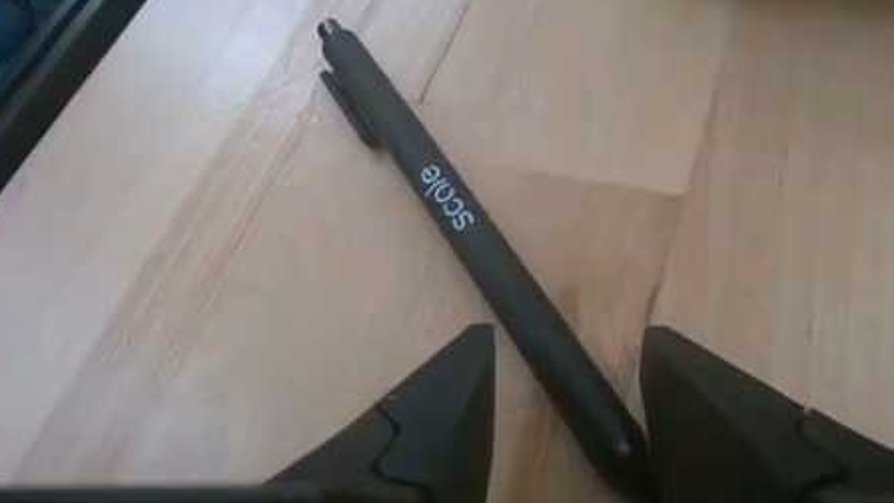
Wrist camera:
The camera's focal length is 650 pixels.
How much further along its pointing direction must the tool tip go to reach the level of the black pen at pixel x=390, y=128?
(A) 170 mm
(B) 79 mm
(C) 366 mm
(D) 37 mm
Answer: (D) 37 mm
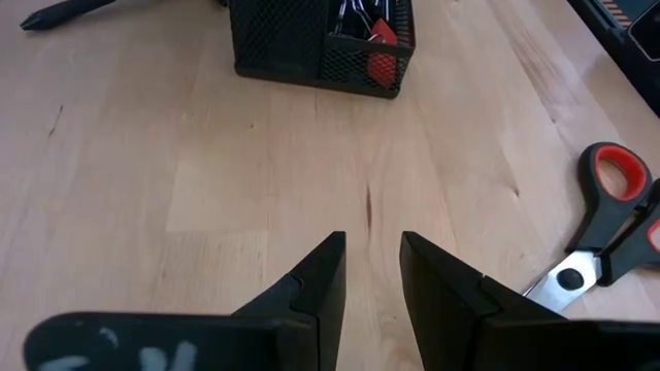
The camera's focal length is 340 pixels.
How much further along its pointing direction must the tool tip go to reach the level of the scissors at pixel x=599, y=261?
(A) 45 mm
(B) 25 mm
(C) 80 mm
Answer: (A) 45 mm
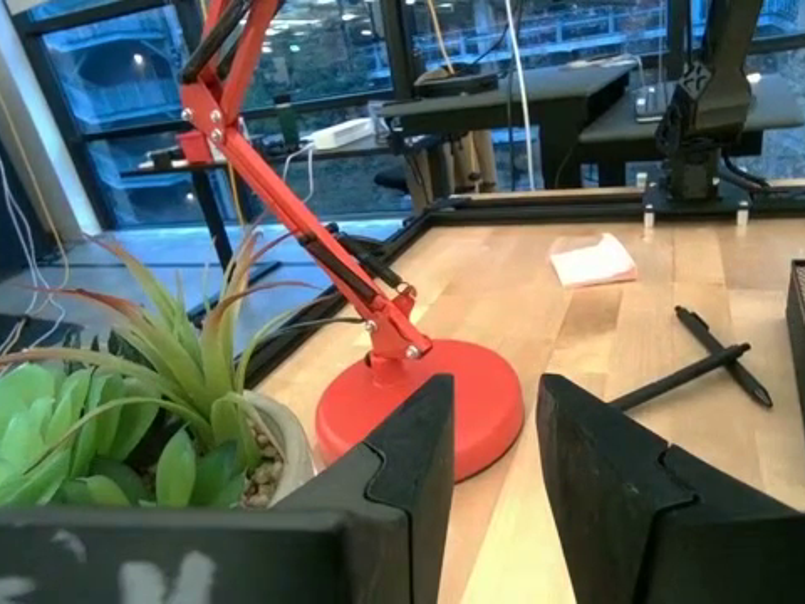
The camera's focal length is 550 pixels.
How much further along its pointing direction must the tool tip go to reach the level of the black pen at pixel x=693, y=321?
(A) 203 mm
(B) 124 mm
(C) 333 mm
(D) 76 mm
Answer: (C) 333 mm
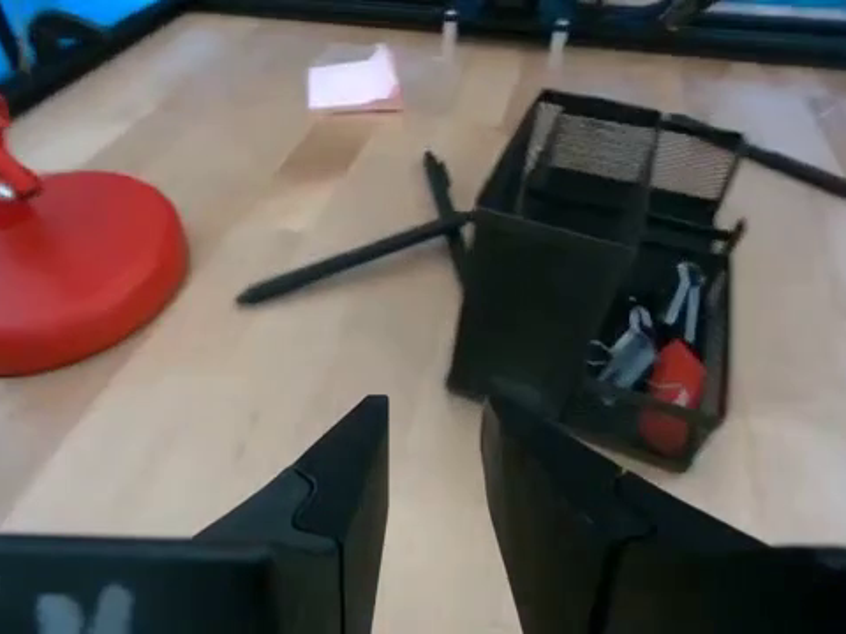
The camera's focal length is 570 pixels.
How much further along its pointing direction must the tool tip go to reach the level of the red desk lamp?
(A) 1573 mm
(B) 764 mm
(C) 180 mm
(D) 371 mm
Answer: (C) 180 mm
